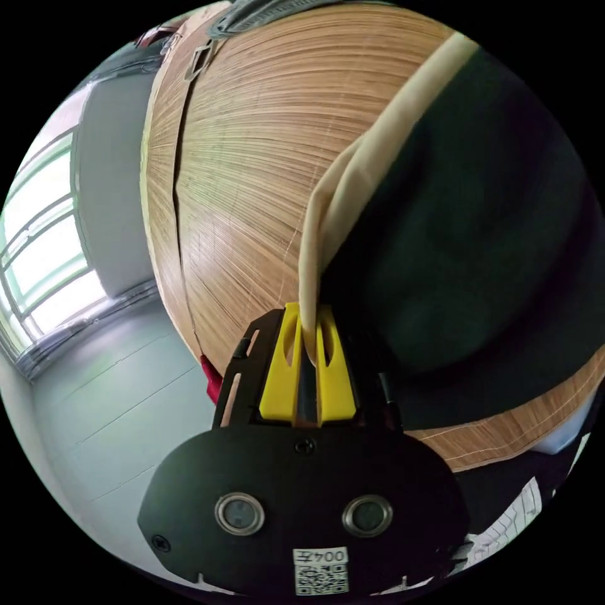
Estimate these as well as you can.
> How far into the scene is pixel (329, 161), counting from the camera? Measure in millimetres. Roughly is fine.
104 millimetres
